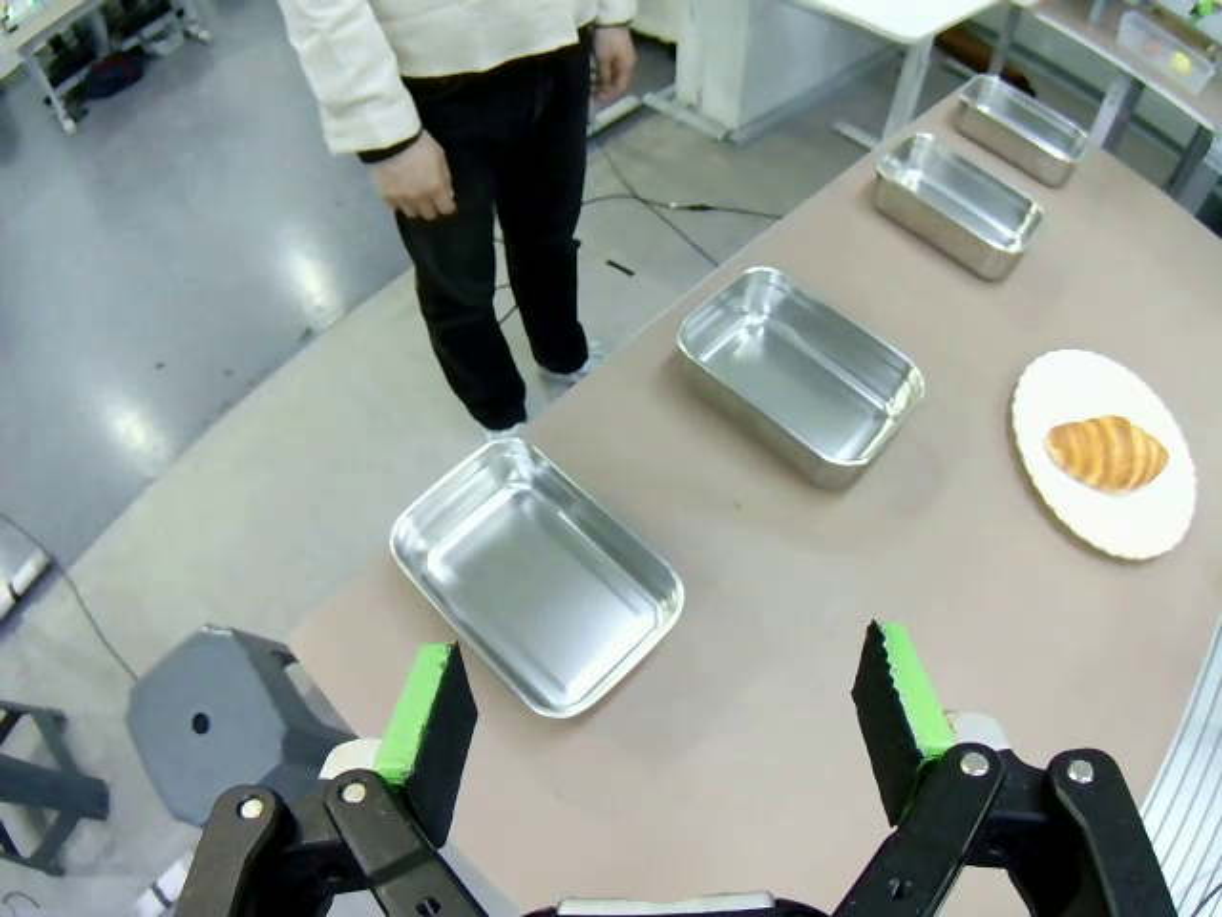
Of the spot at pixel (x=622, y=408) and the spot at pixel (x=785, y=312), the spot at pixel (x=622, y=408) is lower.
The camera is 48 cm above the tabletop.
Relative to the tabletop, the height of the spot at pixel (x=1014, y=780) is 38 cm.
